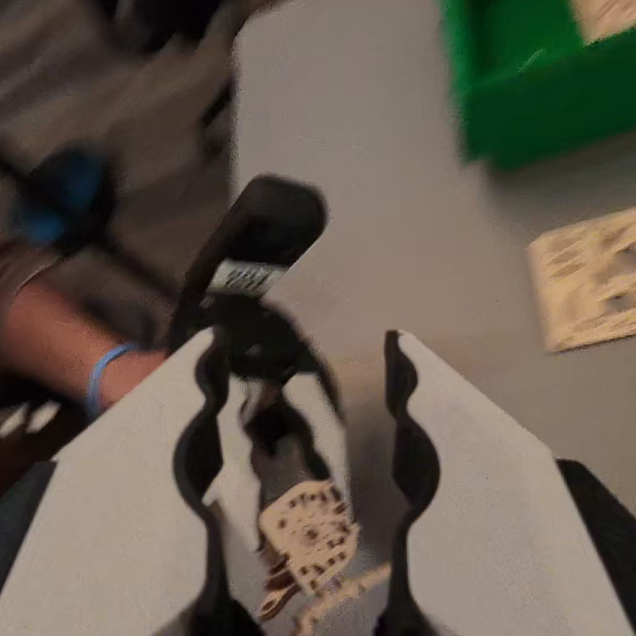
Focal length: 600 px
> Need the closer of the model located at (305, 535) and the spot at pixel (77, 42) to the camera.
The model located at (305, 535)
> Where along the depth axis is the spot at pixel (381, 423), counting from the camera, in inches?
17.3 in
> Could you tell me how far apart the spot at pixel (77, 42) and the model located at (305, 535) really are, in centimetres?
253.9 cm
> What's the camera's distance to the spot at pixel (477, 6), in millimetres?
584 mm
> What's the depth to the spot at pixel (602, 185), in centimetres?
45.1 cm
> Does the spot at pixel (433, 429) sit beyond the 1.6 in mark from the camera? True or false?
True
